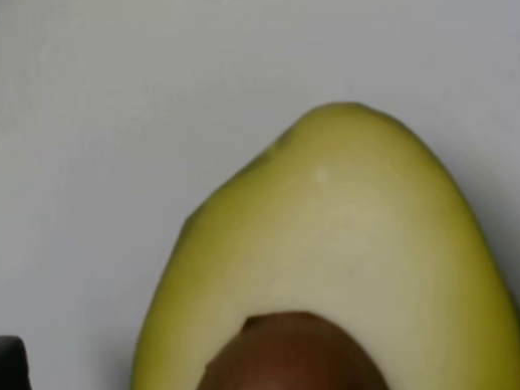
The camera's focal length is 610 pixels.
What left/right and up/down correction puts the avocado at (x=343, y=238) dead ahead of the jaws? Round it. 1 cm to the right and 3 cm up
